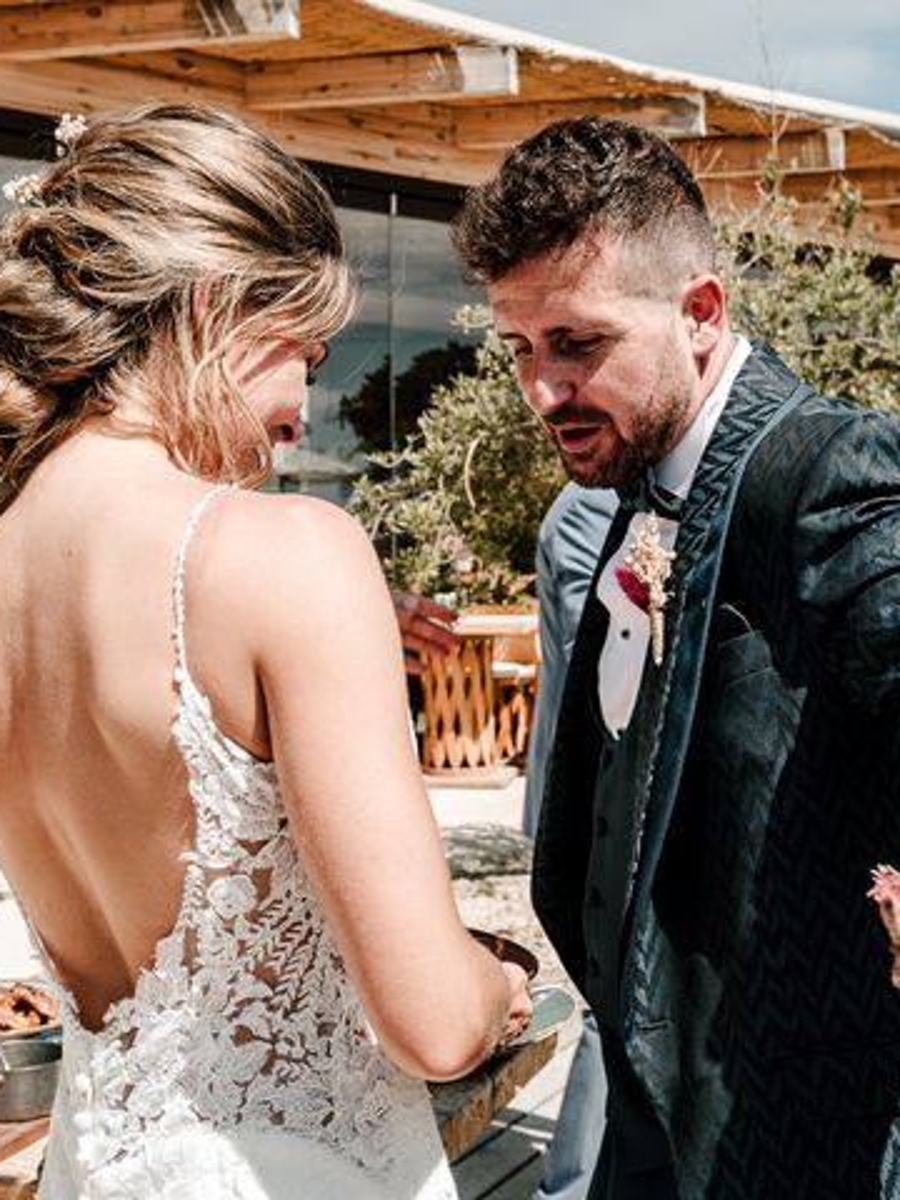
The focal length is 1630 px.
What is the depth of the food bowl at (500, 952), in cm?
237.3
